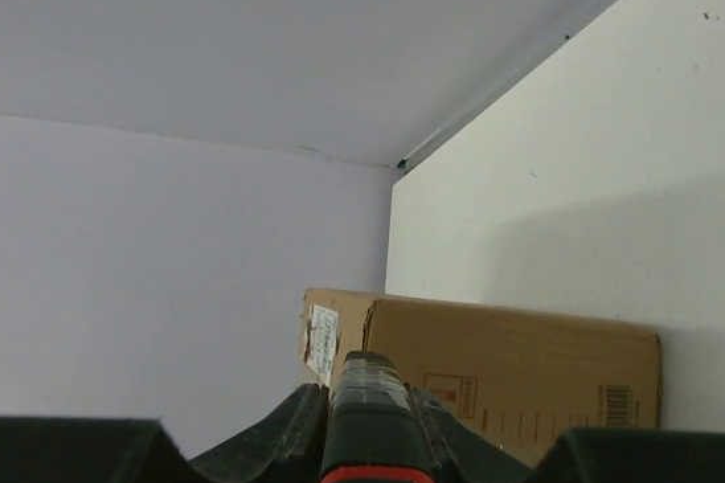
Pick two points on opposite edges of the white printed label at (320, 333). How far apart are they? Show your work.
True span ≈ 4.7 cm
Edges: (316, 373), (323, 308)
Apparent span = √((323 - 316)² + (373 - 308)²) = 65 px
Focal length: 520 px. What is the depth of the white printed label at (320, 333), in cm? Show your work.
Depth = focal length × true span / apparent span = 520 × 4.7 / 65 = 37.6 cm
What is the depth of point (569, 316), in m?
0.285
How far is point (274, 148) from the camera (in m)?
0.911
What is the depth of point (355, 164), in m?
0.964
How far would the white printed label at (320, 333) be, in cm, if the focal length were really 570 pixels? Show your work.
Depth = focal length × true span / apparent span = 570 × 4.7 / 65 = 41.2 cm
